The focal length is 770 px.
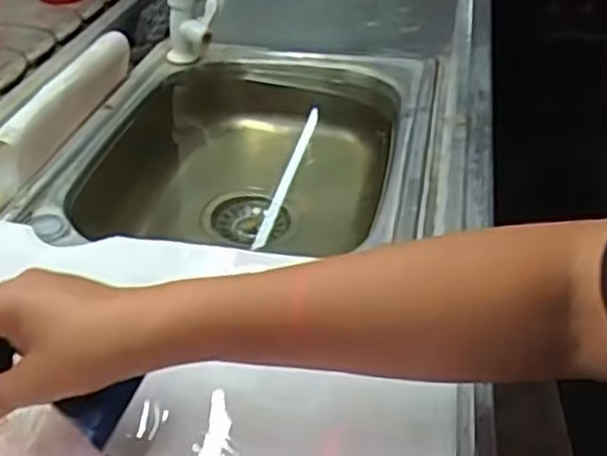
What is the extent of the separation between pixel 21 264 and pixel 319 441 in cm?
26.8

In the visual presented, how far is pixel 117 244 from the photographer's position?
0.58 metres

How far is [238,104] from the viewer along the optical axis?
99.7cm

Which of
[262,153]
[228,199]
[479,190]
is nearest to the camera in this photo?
[479,190]

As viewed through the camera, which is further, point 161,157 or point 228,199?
point 161,157

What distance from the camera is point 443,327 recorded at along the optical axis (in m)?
0.41

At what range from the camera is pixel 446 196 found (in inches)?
27.11

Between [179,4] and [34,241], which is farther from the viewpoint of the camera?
[179,4]

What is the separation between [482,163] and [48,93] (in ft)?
1.43

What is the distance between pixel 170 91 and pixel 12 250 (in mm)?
436

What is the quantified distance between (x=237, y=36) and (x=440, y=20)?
11.26 inches

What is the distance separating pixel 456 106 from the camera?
0.84m

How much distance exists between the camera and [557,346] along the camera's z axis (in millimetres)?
407

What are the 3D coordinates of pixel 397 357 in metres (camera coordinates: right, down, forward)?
(0.048, 0.068, 0.420)

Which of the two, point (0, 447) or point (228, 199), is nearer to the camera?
point (0, 447)

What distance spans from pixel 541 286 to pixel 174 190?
1.977ft

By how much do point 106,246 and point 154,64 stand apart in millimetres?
440

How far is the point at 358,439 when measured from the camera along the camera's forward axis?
1.532 feet

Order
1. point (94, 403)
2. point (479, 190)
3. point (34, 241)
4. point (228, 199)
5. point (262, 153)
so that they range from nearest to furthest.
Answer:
point (94, 403) → point (34, 241) → point (479, 190) → point (228, 199) → point (262, 153)

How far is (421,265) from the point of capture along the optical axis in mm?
405

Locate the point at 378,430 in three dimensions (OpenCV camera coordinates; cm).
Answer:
(4.3, 12.1, 47.7)

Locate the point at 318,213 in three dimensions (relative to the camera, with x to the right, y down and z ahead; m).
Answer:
(0.014, -0.015, 0.788)

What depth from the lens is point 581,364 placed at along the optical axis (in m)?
0.41
